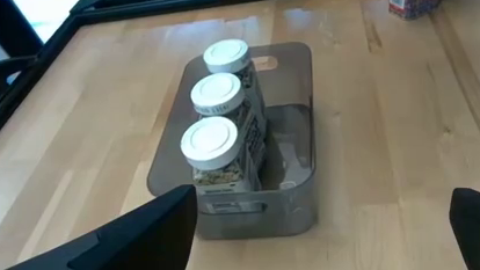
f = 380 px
**How far apart are the jaw tips and the lid at pixel x=209, y=145? [centimetres]**
Around 18.1 centimeters

